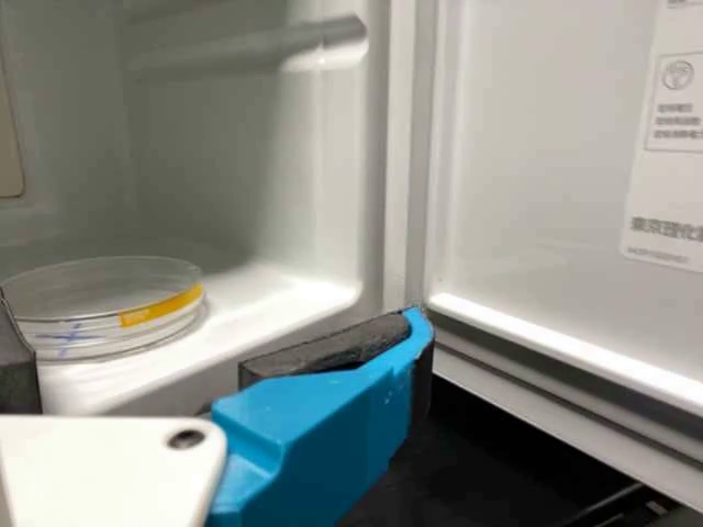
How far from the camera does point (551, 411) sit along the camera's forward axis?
207mm

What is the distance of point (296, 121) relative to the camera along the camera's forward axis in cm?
28.3

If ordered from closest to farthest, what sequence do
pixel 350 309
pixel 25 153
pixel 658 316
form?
pixel 658 316
pixel 350 309
pixel 25 153

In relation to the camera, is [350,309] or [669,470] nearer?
[669,470]

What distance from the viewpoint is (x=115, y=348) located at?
214 mm

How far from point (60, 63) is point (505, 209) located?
356 millimetres

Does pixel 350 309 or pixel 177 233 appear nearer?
pixel 350 309

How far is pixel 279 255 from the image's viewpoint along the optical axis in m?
0.319

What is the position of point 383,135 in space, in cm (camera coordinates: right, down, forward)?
(1.9, -6.5, 25.7)

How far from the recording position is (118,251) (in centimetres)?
37.5

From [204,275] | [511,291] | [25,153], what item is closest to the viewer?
[511,291]

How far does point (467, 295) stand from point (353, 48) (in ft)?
0.442

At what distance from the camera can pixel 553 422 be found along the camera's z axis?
0.682 ft

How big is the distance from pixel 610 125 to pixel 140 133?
356 mm

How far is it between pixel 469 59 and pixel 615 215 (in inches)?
3.52

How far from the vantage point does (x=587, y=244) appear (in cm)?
18.4

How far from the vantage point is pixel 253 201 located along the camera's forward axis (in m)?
0.327

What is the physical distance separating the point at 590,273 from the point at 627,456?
69mm

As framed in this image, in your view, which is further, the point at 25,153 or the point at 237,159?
the point at 25,153

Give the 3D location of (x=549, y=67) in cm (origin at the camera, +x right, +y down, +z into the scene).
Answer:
(7.4, -7.1, 18.3)

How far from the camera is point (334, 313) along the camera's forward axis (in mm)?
268

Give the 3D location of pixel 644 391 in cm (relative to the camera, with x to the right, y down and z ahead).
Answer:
(10.0, 4.4, 16.8)

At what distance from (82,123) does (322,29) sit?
24.2 centimetres
